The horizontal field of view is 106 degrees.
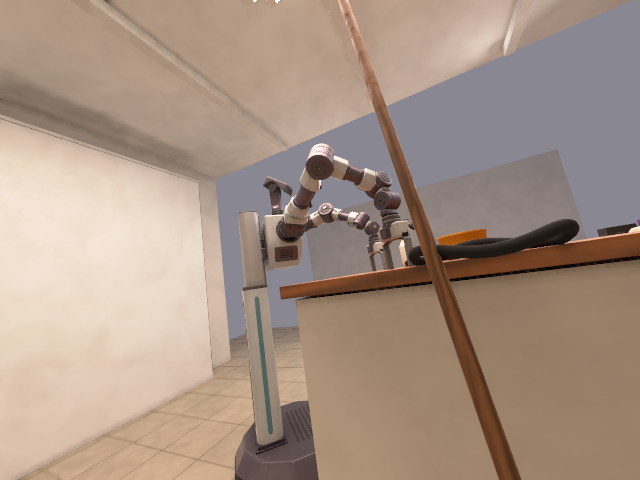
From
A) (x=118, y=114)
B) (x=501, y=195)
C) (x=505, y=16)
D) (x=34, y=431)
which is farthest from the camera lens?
(x=501, y=195)

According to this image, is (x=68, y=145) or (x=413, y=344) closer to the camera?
(x=413, y=344)

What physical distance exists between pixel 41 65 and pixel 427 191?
6.071 m

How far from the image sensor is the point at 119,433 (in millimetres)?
1815

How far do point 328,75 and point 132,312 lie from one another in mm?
2753

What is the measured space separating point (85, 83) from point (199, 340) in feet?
8.244

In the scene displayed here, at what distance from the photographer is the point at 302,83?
222.3 centimetres

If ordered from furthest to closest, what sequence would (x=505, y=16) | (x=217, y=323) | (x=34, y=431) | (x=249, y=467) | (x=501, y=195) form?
(x=501, y=195)
(x=217, y=323)
(x=505, y=16)
(x=34, y=431)
(x=249, y=467)

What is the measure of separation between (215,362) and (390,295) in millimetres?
3236

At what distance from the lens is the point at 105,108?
2165 millimetres

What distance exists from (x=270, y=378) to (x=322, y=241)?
5842 mm

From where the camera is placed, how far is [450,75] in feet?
7.879

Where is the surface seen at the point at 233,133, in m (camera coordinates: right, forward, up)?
(-0.991, 2.774, 1.220)

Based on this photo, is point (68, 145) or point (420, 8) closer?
point (420, 8)

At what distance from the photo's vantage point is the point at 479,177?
17.442 ft

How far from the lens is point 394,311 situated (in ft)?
2.140

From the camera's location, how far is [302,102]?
96.79 inches

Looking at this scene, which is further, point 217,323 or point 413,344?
point 217,323

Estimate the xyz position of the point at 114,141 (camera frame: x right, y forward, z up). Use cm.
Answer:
(-219.8, 259.1, 105.4)

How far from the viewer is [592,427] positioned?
1.558 feet

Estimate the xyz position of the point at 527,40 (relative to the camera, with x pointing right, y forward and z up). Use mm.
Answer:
(1827, 2132, 1756)

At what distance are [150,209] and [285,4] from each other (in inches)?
84.52

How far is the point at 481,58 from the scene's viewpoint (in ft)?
7.386
